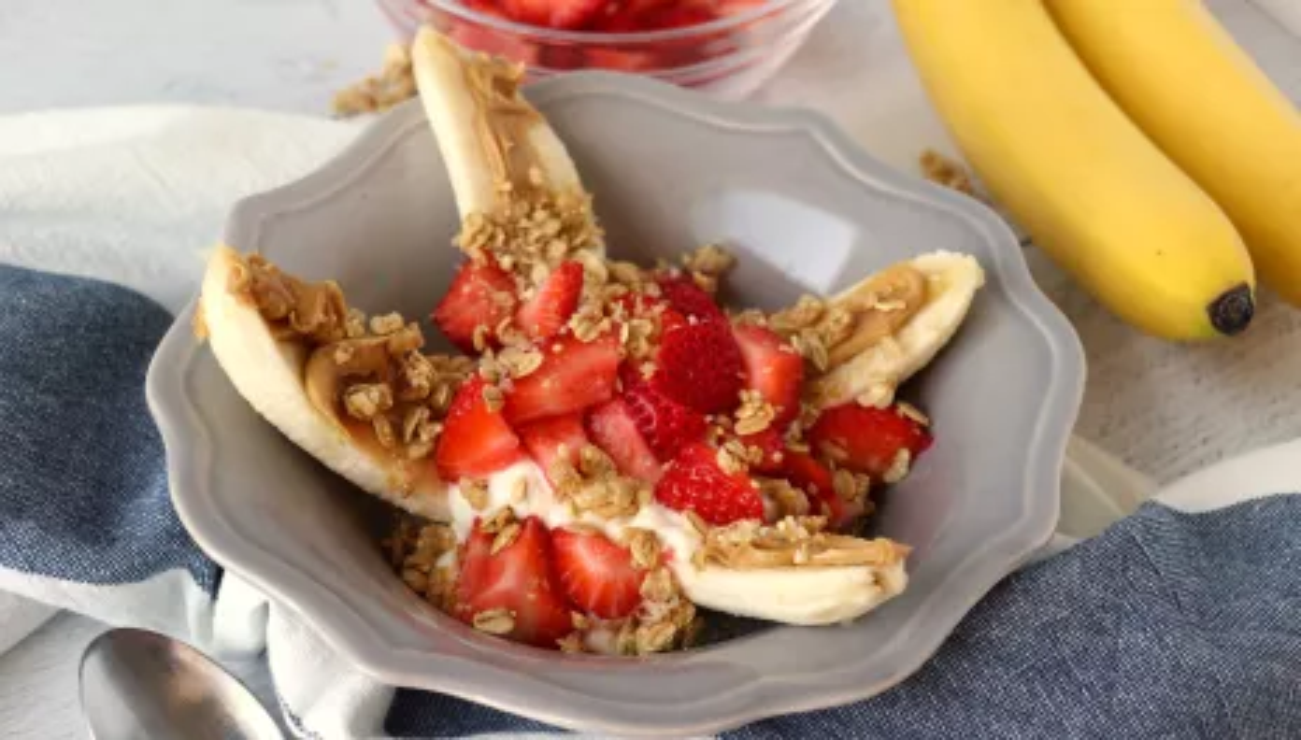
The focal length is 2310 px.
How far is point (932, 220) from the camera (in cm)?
50.9
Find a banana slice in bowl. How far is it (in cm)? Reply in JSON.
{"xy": [489, 130], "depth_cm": 50.4}
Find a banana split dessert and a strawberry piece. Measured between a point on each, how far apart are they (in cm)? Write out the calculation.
Banana split dessert: pixel (598, 405), depth ≈ 47.2 cm
Strawberry piece: pixel (514, 584), depth ≈ 45.2 cm
Difference in the image plane ≈ 3.8 cm
Depth difference = 47.2 − 45.2 = 2.0 cm
Distance = √(difference in the image plane² + depth difference²) = √(3.8² + 2.0²) = 4.3 cm
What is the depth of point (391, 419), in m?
0.47
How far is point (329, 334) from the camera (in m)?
0.46
